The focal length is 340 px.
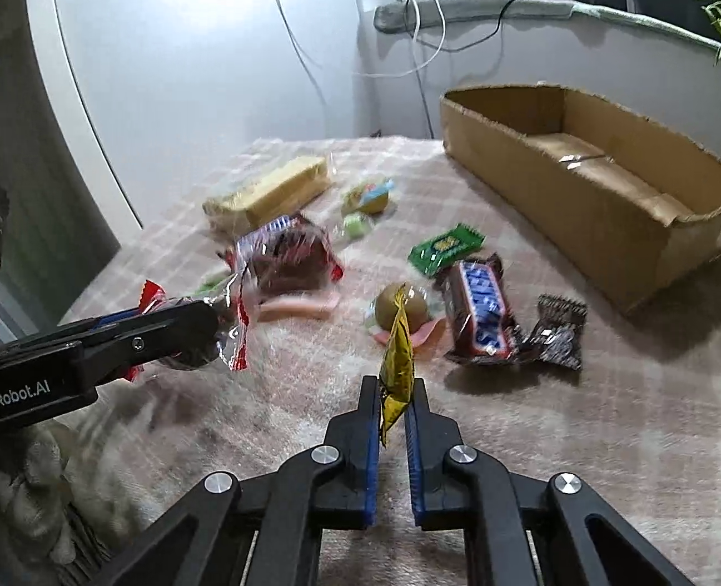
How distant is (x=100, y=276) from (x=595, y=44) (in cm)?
85.0

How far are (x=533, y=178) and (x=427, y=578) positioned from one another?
20.7 cm

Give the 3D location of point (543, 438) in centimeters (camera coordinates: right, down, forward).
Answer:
(7.1, 5.8, 11.2)

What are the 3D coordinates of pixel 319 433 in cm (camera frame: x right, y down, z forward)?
(-1.8, 6.0, 13.8)

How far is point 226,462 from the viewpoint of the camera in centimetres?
13.4

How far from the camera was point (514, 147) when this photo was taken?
180mm

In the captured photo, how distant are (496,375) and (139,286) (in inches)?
11.49

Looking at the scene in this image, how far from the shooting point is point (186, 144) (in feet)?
1.31

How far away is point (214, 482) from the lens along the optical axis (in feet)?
0.21

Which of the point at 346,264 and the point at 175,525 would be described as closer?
the point at 175,525

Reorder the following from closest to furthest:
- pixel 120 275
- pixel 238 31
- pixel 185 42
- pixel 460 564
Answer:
pixel 460 564 → pixel 120 275 → pixel 185 42 → pixel 238 31

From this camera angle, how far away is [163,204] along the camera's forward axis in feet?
1.30

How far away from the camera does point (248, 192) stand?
0.882 ft

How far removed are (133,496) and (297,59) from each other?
2.134 feet

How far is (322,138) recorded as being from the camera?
63.3 cm

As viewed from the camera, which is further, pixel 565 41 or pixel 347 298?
pixel 565 41

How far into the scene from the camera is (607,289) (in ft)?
0.49

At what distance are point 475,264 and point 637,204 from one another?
3.51 inches

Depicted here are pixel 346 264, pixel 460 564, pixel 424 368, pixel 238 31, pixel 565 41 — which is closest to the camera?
pixel 460 564

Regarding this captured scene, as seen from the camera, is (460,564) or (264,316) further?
(264,316)

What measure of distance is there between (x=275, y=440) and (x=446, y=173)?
9.87 inches

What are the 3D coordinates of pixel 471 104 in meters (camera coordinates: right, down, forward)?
(0.105, -0.187, 0.290)

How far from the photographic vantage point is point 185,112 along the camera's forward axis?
0.38 meters
